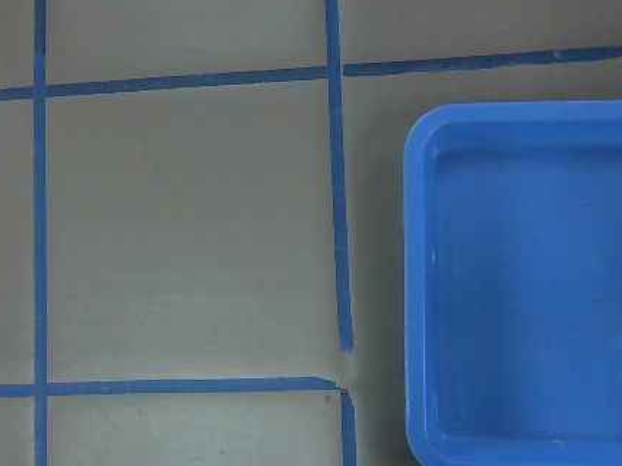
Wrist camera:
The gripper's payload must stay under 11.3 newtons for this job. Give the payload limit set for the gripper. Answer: 11.3 newtons
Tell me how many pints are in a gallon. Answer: There are 8 pints in a gallon.
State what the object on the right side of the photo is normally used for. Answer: Holding or carrying items
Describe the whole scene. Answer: The camera looks down on a plain greyish surface marked with strips of blue tape that form a rough grid. A blue rectangular object with rounded corners and a raised rim sits on the right, partly cut off by the edge of the photo. The grid cell to its left is empty.
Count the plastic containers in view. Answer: There is one plastic container in view.
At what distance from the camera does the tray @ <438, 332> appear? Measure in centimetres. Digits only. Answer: 50.8
